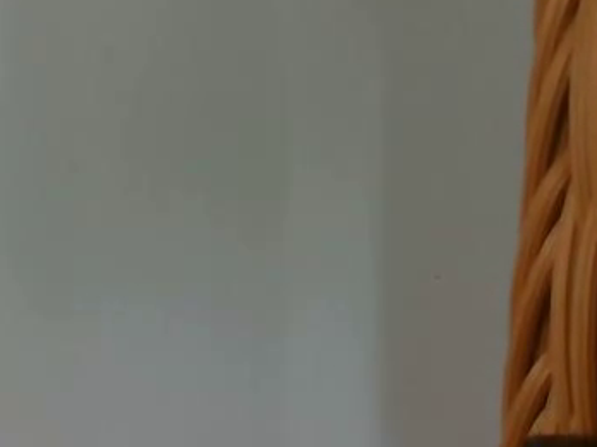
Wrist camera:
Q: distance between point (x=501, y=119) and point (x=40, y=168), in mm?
~122mm

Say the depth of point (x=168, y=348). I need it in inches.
~9in

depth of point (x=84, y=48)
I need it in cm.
~22cm

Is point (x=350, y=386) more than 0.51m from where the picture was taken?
no

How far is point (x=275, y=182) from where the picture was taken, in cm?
~25cm

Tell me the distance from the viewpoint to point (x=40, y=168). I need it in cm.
~22cm

